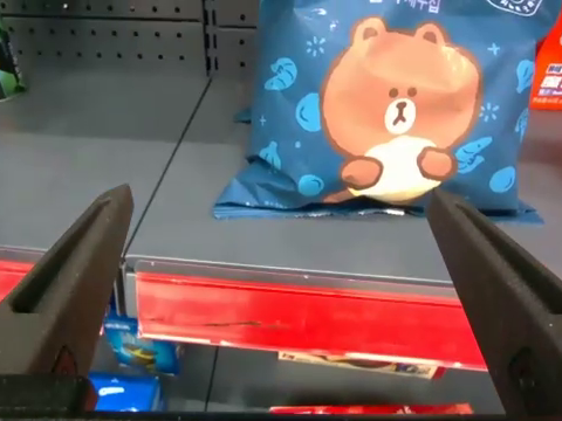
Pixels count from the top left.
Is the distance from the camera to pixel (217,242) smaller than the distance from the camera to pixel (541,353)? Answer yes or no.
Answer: No
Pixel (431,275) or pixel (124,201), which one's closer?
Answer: Pixel (124,201)
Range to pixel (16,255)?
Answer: 22.1 cm
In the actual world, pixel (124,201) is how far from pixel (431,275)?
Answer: 17.8 cm
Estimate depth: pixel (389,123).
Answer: 21.4 cm
